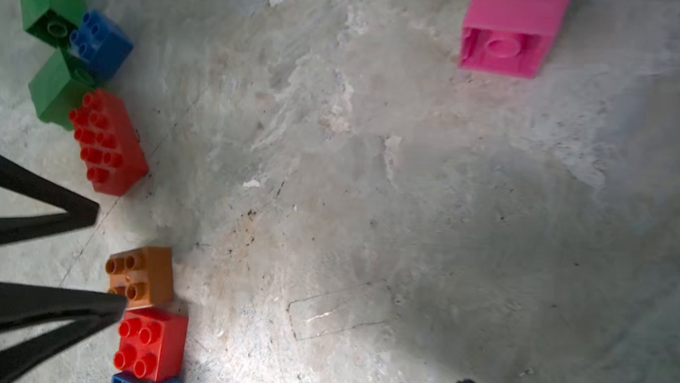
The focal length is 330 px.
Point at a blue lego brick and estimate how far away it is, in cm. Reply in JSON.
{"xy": [101, 44], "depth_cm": 23.6}
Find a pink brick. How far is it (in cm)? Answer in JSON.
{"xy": [513, 19], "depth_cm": 12.6}
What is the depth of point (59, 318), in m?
0.150
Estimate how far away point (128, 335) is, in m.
0.184
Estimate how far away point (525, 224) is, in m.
0.141
